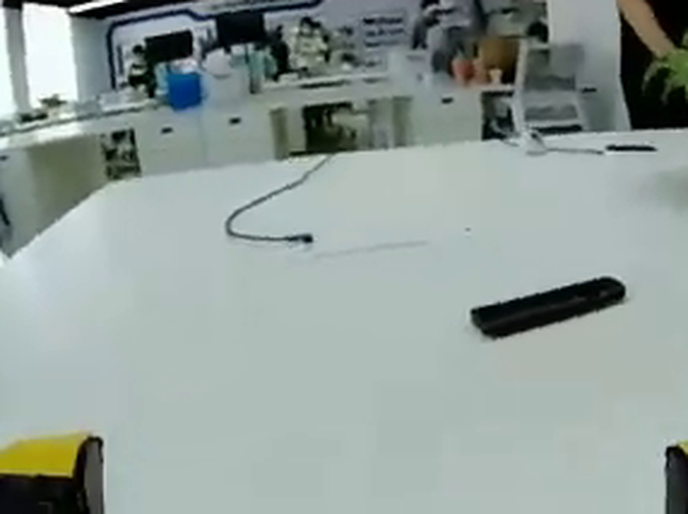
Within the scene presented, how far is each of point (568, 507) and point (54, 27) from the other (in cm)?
603.8

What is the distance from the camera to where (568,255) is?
0.527m

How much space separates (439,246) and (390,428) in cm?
31.8

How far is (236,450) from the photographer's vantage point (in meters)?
0.311

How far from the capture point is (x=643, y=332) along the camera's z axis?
1.211ft

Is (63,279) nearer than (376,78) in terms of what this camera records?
Yes

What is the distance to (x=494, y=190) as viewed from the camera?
2.559 feet

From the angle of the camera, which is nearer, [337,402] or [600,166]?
[337,402]

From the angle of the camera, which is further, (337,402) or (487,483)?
(337,402)

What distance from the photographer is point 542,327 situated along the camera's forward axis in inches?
15.98

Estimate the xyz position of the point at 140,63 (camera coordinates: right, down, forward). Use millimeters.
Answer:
(-2010, -1802, 4399)

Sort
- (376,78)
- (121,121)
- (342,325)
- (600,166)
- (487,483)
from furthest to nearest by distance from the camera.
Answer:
1. (376,78)
2. (121,121)
3. (600,166)
4. (342,325)
5. (487,483)

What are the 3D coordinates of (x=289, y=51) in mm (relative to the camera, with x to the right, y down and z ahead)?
(-500, -1784, 4194)

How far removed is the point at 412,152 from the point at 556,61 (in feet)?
6.831

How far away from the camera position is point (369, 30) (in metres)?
4.473

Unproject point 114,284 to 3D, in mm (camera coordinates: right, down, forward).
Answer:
(-279, 39, 575)

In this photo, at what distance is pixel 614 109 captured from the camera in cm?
255.7

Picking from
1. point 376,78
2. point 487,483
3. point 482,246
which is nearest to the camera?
point 487,483

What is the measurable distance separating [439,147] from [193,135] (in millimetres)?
1859

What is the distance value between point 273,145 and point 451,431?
8.277 feet

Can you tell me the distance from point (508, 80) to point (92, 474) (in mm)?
3072

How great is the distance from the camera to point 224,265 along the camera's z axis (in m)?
0.602

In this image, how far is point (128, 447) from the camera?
1.027ft
